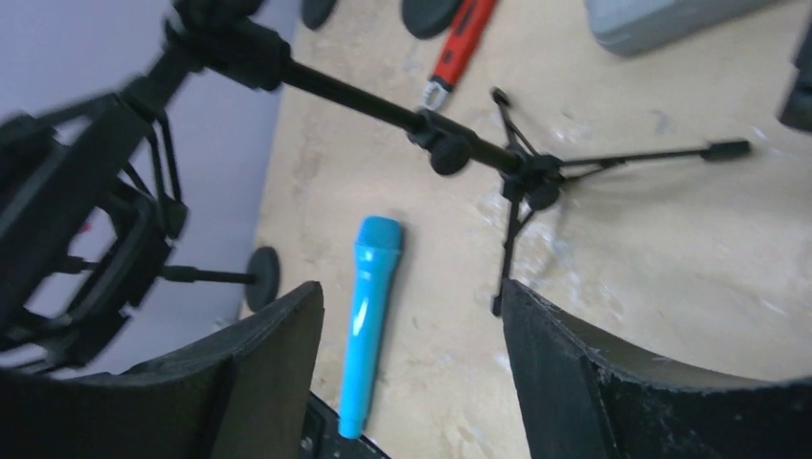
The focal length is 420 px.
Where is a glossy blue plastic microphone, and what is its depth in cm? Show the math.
Pixel: (379, 239)
Edge pixels: (340, 434), (384, 217)
Span in pixels = sqrt((384 - 340)^2 + (434 - 217)^2) = 221 px
Real span ≈ 23.5 cm
Distance from the camera = focal length * real span / span in pixels = 420 * 23.5 / 221 = 44.7 cm
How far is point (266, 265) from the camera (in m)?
0.655
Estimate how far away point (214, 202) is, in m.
0.750
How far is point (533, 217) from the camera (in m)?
0.336
